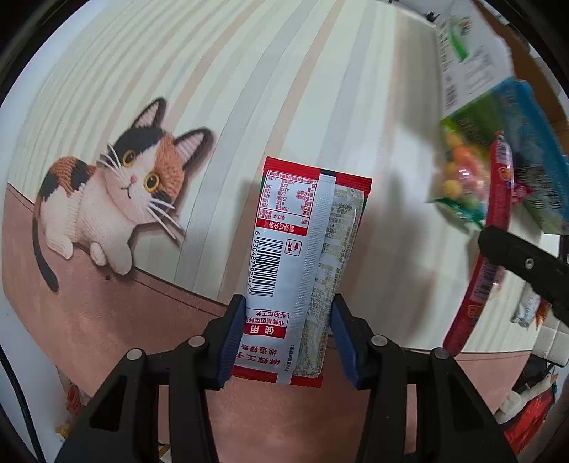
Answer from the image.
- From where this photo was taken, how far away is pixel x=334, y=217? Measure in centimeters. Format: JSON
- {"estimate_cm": 10.9}
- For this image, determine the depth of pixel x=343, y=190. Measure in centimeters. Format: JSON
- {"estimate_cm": 10.6}
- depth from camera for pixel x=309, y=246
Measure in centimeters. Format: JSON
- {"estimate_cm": 11.0}
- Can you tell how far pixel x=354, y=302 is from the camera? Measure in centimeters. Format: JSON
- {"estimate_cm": 15.1}
